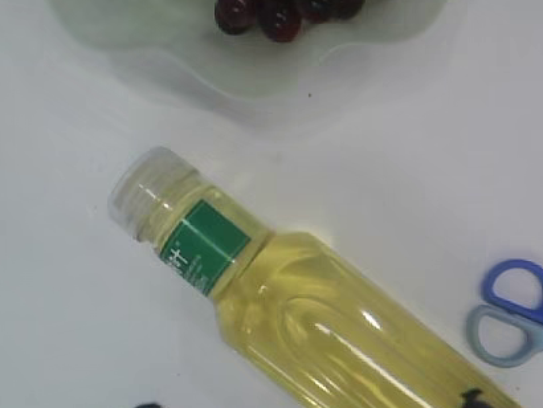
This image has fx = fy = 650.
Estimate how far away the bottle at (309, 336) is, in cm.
26.8
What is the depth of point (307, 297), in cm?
26.0
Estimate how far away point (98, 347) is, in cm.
31.8
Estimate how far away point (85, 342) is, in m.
0.318
